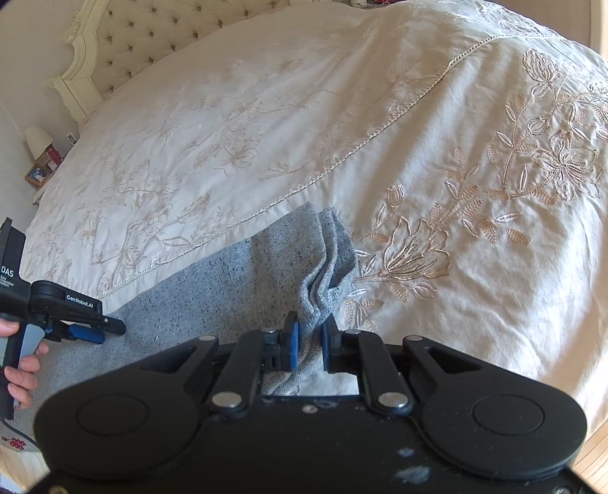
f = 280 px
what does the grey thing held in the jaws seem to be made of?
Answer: some kind of woven or knit fabric
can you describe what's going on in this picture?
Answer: a black gripper is pinching a folded edge of a grey cloth in a bedroom, while a hand at the left holds another black device over the same cloth. behind it is a big bed with a shiny cream cover stitched with flowers, and a tufted headboard at the far end.
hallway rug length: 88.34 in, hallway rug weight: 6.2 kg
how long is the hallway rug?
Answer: the hallway rug is 88.34 in long.
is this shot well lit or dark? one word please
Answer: well lit, so in one word: bright
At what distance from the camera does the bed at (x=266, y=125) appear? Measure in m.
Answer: The depth at the bed at (x=266, y=125) is 0.444m.
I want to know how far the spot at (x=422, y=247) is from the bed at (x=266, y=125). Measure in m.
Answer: The direct distance between the spot at (x=422, y=247) and the bed at (x=266, y=125) works out to 0.352m.
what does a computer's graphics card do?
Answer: it handles the work of drawing images and video so they can be shown on the screen.
